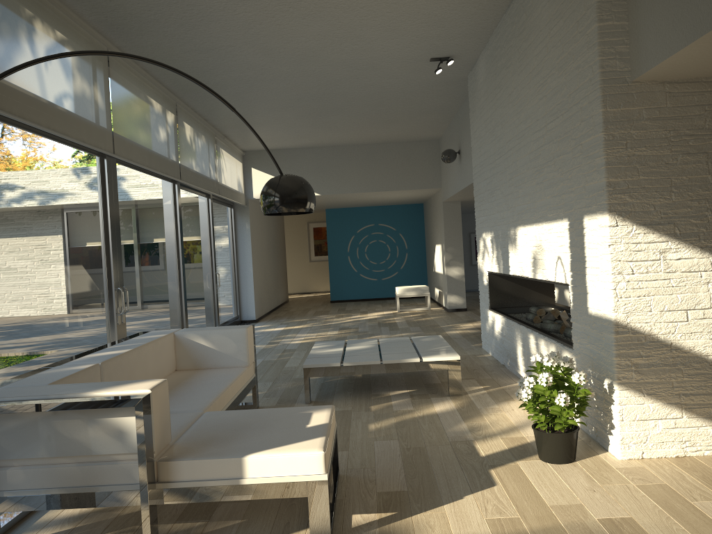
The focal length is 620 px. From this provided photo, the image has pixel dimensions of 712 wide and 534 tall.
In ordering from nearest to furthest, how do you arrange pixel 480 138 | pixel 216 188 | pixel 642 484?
pixel 642 484
pixel 480 138
pixel 216 188

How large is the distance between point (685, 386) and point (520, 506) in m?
1.18

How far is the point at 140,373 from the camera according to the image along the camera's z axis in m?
3.77

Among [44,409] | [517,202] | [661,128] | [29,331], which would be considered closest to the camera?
[44,409]

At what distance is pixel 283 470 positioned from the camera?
8.08ft

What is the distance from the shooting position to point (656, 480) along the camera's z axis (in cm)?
291

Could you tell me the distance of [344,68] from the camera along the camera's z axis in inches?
250

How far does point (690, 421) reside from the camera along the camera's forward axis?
320 cm

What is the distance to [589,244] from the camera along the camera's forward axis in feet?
11.3

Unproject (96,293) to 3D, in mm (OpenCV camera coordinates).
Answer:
(-2049, 269, 4877)

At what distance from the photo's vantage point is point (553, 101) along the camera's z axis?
3.94 meters

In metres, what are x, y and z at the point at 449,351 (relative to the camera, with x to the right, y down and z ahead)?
(0.76, 0.75, 5.02)

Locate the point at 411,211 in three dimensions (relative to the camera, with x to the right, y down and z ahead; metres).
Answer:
(1.30, -1.10, 14.33)

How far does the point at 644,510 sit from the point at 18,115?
398 cm

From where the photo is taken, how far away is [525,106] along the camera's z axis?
4608 millimetres

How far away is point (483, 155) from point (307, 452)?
4.47 metres

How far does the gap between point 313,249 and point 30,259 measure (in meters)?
14.3

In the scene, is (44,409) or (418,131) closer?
(44,409)

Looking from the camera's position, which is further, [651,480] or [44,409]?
[651,480]

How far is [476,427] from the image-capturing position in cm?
393

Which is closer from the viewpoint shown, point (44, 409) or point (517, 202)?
point (44, 409)

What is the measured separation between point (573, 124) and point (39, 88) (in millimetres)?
3386

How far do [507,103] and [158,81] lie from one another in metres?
3.60
